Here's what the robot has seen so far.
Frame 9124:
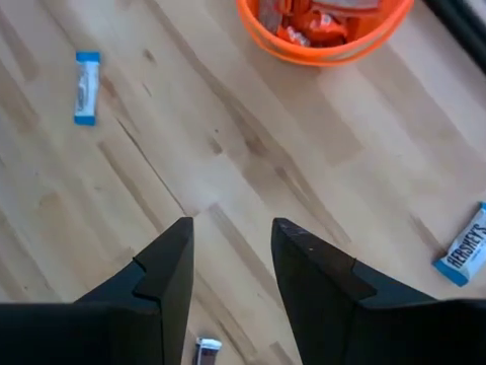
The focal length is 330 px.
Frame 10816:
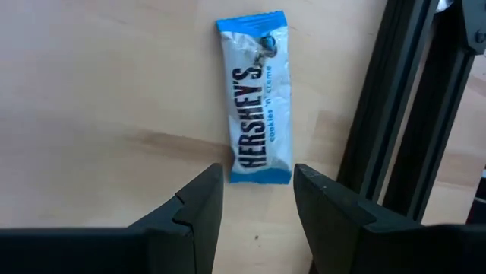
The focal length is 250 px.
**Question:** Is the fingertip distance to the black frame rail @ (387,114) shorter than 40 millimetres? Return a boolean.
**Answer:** False

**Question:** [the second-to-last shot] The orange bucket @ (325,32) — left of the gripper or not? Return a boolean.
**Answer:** False

